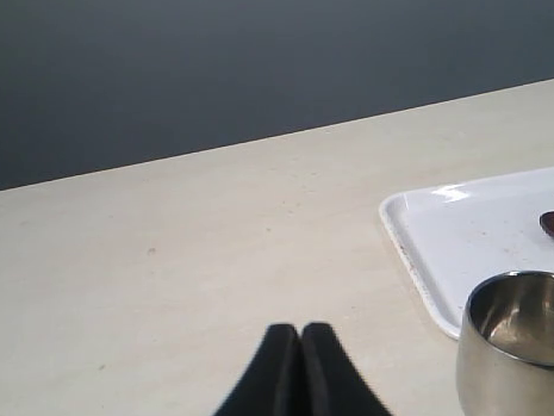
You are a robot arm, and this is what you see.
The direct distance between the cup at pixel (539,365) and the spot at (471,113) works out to 50 cm.
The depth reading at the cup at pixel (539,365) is 27 cm.
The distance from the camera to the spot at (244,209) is 58 cm.
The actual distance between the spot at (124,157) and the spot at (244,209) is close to 41 cm.
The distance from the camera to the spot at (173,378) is 40 cm.
